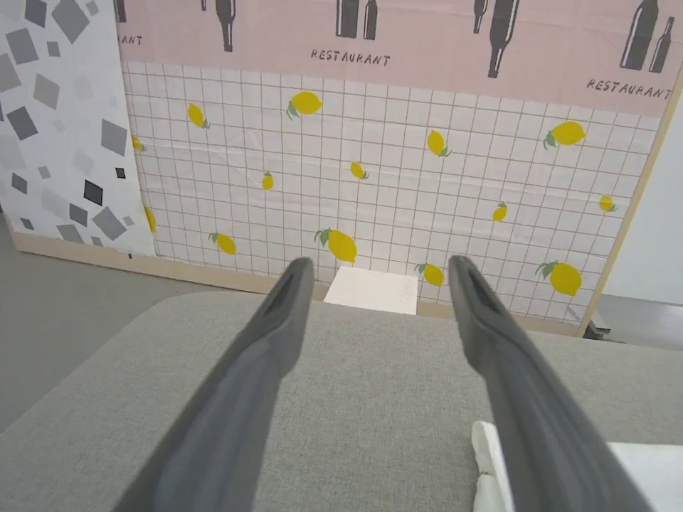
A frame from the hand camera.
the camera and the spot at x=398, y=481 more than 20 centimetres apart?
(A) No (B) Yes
B

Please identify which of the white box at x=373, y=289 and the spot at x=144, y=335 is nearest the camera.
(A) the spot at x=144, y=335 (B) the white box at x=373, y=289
A

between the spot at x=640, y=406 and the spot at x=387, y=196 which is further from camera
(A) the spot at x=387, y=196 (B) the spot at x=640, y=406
A

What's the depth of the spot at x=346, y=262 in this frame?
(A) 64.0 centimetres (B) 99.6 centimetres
B

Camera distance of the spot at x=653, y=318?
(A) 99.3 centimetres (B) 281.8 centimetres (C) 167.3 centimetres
A

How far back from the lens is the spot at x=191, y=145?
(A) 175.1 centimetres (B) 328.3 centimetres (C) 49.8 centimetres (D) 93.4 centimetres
D

